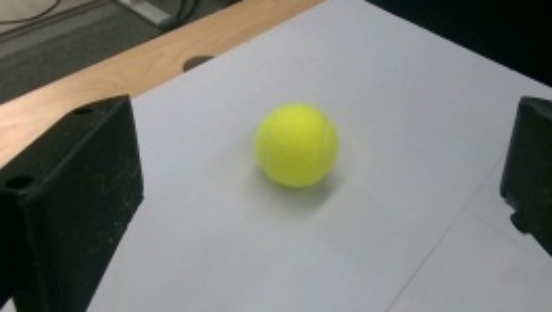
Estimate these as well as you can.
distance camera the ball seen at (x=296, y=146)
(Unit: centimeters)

The camera is 33.6 centimeters from the ball seen at (x=296, y=146).

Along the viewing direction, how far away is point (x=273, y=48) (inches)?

I'd estimate 20.8 inches.

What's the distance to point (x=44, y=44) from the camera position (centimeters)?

167.1 centimeters or so.

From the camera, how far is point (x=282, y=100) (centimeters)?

Looks like 46.0 centimeters.

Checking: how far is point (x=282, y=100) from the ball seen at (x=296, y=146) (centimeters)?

~13.4 centimeters

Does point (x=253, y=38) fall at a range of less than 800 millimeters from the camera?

yes

